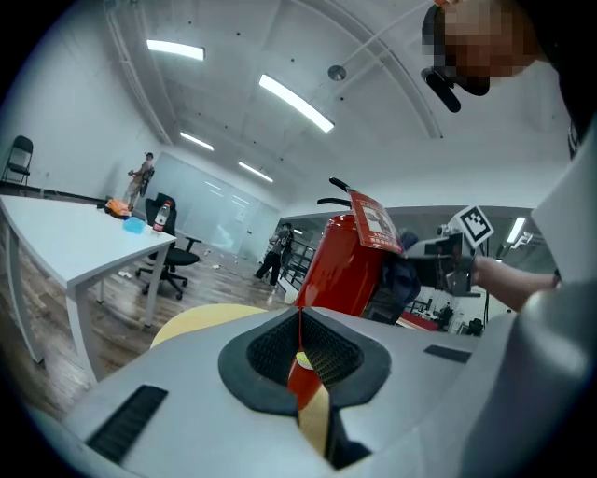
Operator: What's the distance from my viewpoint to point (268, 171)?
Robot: about 5.03 meters
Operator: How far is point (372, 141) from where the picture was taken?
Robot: about 2.41 meters
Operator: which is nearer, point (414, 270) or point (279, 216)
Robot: point (414, 270)
